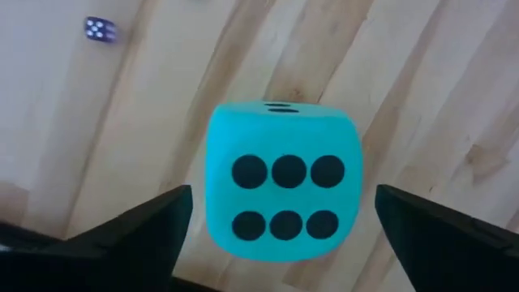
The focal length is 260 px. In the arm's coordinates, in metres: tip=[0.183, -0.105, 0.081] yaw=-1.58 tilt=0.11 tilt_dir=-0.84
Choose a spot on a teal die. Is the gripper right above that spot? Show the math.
Teal die: pixel (281, 182)
Spot straight below the gripper: (280, 177)
Error right in the picture ~ 0.001 m
Error up in the picture ~ -0.002 m
Picture right, in the arm's axes = (cos(yaw), sin(yaw)) = (cos(-1.58), sin(-1.58)) = (-0.009, -1.000)
Picture up, in the arm's axes = (-sin(yaw), cos(yaw)) = (1.000, -0.009)
Move = error right * picture right + error up * picture up = 0.001 * (-0.009, -1.000) + (-0.002) * (1.000, -0.009) = (-0.002, -0.001) m
Goal = tip + move = (0.183, -0.105) + (-0.002, -0.001) = (0.181, -0.106) m
Distance to move = sqrt((-0.002)**2 + (-0.001)**2) = 0.002 m
Lined up (within 0.02 m)? 0.002 < 0.02, so yes
